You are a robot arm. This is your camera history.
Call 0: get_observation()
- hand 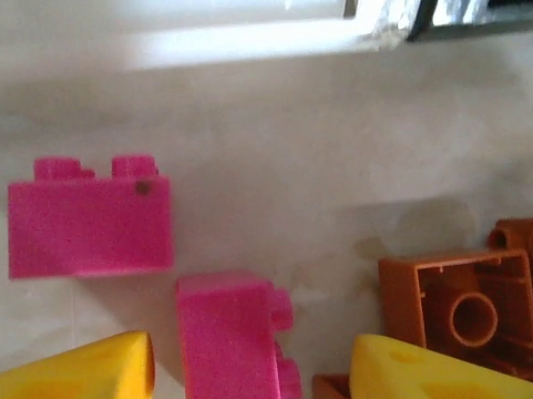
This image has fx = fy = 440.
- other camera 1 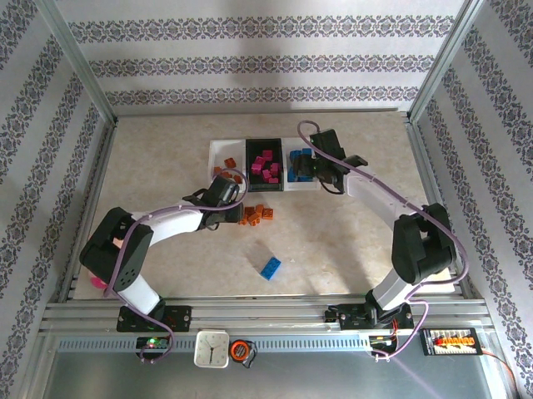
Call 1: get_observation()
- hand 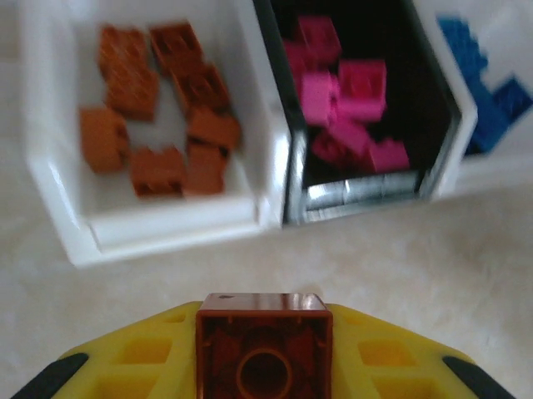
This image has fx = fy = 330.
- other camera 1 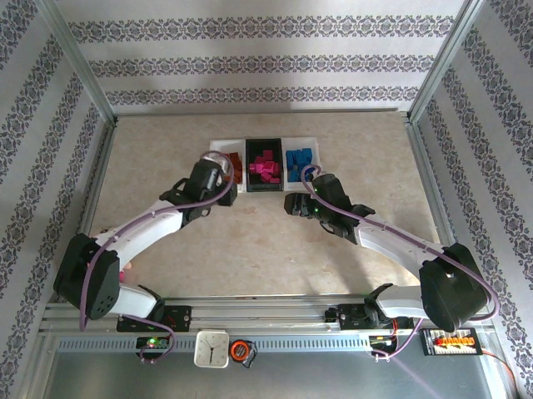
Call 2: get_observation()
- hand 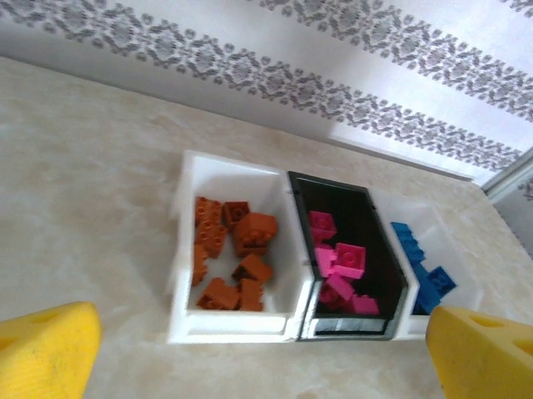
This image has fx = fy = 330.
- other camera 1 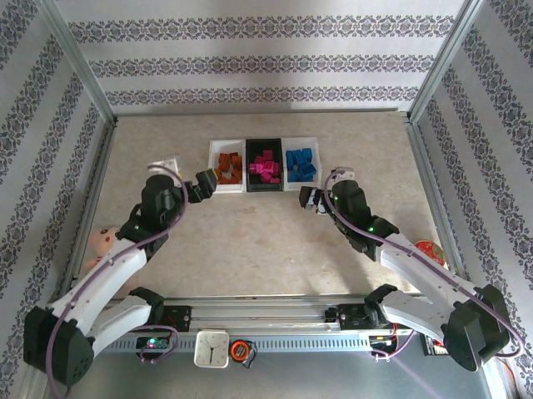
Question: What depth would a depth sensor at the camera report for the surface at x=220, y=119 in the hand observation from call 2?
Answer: about 53.6 centimetres

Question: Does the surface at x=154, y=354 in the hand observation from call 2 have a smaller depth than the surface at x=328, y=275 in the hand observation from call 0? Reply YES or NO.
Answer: NO

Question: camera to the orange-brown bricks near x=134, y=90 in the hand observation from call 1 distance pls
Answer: about 21.9 centimetres

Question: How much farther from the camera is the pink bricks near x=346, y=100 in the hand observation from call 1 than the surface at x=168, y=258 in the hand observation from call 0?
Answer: 14.2 centimetres

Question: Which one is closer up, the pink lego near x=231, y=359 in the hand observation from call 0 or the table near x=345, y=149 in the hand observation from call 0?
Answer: the pink lego

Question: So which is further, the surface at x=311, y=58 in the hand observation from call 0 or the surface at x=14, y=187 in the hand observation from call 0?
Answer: the surface at x=311, y=58 in the hand observation from call 0

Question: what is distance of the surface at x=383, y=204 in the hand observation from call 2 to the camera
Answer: about 44.6 centimetres

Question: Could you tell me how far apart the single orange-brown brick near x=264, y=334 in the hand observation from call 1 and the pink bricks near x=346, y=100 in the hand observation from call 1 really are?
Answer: about 19.3 centimetres

